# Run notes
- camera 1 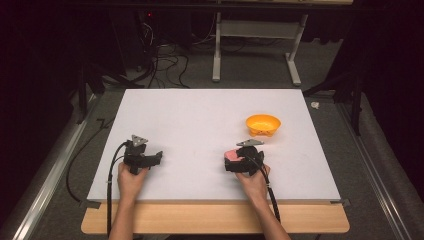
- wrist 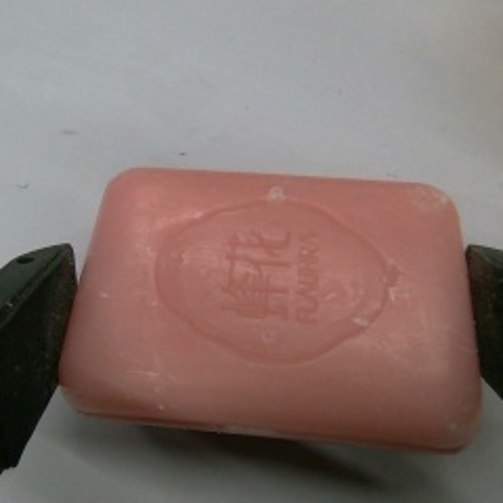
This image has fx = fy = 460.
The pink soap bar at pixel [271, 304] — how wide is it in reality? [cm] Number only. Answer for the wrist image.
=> 6.6
